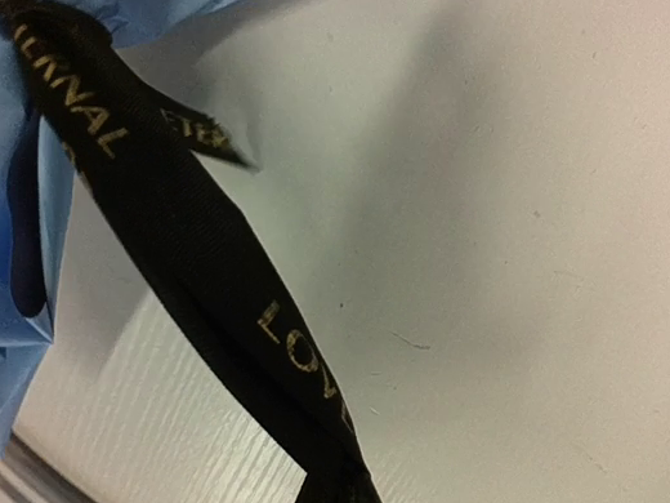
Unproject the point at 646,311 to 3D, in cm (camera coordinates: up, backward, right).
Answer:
(-2.7, -16.9, 14.3)

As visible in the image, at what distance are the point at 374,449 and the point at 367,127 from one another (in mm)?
133

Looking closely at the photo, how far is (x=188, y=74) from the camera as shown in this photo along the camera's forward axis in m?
0.18

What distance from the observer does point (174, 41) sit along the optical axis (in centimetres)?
18.5

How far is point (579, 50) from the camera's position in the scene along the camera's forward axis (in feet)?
0.58

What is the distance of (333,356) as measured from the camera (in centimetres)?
17.3

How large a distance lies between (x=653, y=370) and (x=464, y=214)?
120mm

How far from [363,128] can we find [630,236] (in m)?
0.13

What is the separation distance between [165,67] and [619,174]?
21.4 centimetres

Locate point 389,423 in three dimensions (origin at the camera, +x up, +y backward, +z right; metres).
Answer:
(-0.070, -0.171, 0.022)

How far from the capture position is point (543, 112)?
0.18 m

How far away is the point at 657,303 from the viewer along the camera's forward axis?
0.553 feet

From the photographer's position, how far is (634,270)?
170 mm

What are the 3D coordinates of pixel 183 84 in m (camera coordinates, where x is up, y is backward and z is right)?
(0.075, -0.183, -0.068)

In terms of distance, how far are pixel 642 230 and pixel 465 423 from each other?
11.9cm

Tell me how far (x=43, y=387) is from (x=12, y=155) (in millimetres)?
144

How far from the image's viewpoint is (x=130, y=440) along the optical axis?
0.572 ft

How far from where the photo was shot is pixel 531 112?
0.579 feet
